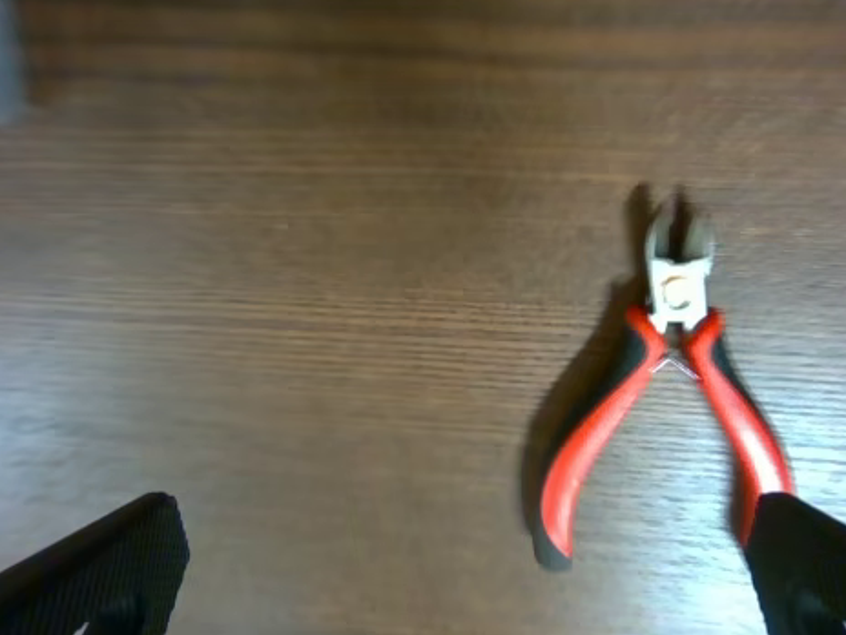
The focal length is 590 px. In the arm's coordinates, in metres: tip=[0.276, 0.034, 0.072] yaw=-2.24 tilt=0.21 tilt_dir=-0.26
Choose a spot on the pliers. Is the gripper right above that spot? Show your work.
Pliers: pixel (679, 238)
Spot straight below the gripper: (482, 362)
Offset right in the picture ≈ 0.052 m
Offset up in the picture ≈ 0.037 m
Picture right, in the arm's axes = (cos(yaw), sin(yaw)) = (cos(-2.24), sin(-2.24)) = (-0.620, -0.784)
Picture up, in the arm's axes = (-sin(yaw), cos(yaw)) = (0.784, -0.620)
Move = offset right × picture right + offset up × picture up = 0.052 × (-0.620, -0.784) + 0.037 × (0.784, -0.620) = (-0.003, -0.064) m
Target = tip + move = (0.276, 0.034) + (-0.003, -0.064) = (0.273, -0.030) m
Length of the move = √((-0.003)² + (-0.064)²) = 0.064 m
Lined up (within 0.02 m)? 0.064 ≥ 0.02, so no
